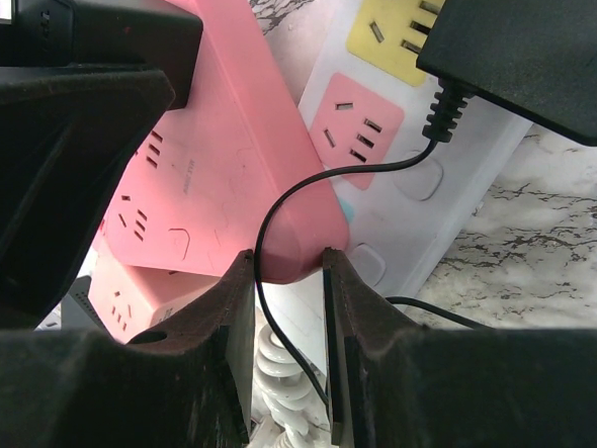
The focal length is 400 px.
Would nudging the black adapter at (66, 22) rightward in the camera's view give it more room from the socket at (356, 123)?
no
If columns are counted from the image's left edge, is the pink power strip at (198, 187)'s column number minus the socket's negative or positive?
negative
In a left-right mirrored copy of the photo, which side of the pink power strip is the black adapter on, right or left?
right
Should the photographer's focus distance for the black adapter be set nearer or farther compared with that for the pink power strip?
nearer
